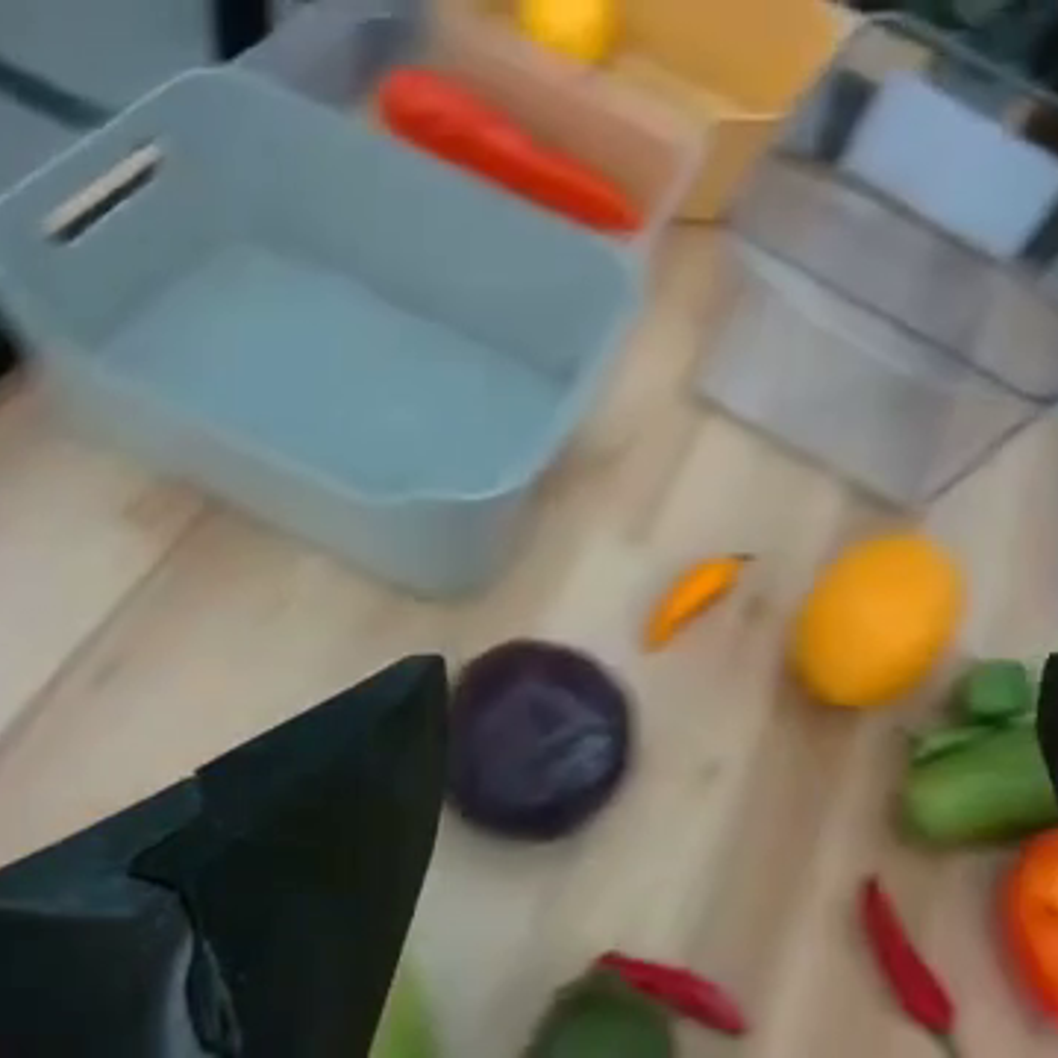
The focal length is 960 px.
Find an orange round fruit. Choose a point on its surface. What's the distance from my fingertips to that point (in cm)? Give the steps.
Where the fingertips would meet: at (746, 705), depth ~ 11.0 cm
Orange round fruit: at (874, 630), depth ~ 34.7 cm
Ahead = object depth - fingertip depth = 34.7 - 11.0 = 23.7 cm
Right of the fingertips ~ 6.8 cm
Down from the fingertips ~ 1.4 cm
Straight-line distance = sqrt(ahead**2 + right**2 + down**2) = sqrt(23.7**2 + 6.8**2 + 1.4**2) = 24.7 cm
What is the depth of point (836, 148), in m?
0.545
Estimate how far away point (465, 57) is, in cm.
47.2
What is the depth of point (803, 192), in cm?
55.3
